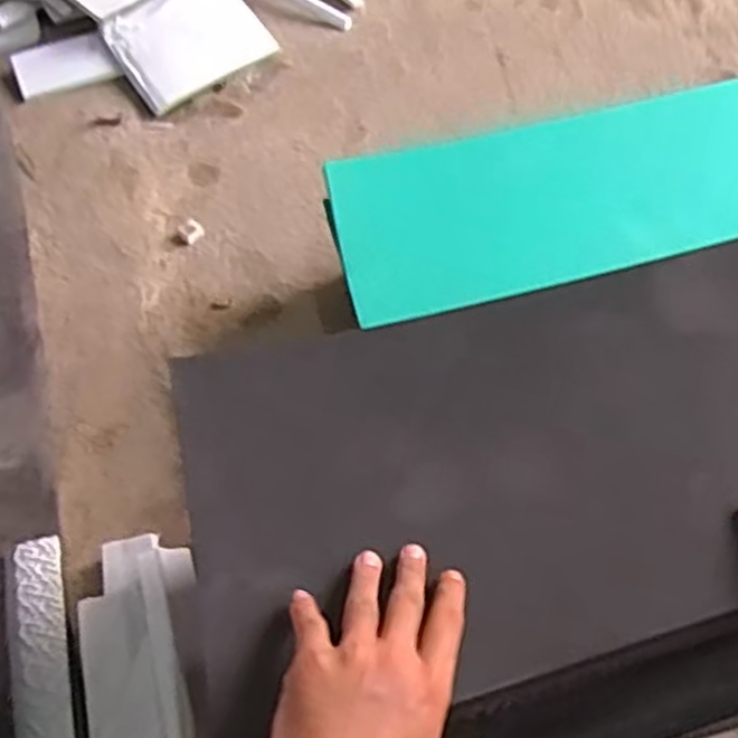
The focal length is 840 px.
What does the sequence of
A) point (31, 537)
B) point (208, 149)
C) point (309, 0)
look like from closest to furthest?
point (31, 537) → point (208, 149) → point (309, 0)

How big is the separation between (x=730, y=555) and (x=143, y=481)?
556 millimetres

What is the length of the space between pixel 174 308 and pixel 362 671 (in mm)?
575

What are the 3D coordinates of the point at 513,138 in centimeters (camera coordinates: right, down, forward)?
(15.7, -25.1, 89.0)

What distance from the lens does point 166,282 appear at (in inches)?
37.89

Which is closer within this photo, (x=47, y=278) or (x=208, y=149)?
(x=47, y=278)

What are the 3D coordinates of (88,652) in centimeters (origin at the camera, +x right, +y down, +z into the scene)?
(-23.5, 23.9, 73.5)

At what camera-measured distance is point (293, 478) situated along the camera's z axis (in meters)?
0.586

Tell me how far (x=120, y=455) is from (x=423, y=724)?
1.643ft

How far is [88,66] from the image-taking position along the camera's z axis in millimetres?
1105

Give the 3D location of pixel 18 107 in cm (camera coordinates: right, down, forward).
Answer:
(-44.6, -33.5, 109.1)

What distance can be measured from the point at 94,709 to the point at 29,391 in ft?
1.076

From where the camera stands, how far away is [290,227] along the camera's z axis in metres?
0.989

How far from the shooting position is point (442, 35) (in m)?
1.126

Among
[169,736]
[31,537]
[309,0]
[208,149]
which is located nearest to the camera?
[169,736]

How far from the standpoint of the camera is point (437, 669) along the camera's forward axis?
1.573 feet

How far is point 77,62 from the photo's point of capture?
1106 mm

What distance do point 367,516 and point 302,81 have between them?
0.716 m

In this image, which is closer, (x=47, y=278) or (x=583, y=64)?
(x=47, y=278)

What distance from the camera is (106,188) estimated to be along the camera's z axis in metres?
1.024

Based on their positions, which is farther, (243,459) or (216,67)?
(216,67)

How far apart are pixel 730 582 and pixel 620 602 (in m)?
0.072

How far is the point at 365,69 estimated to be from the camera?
110.4 centimetres
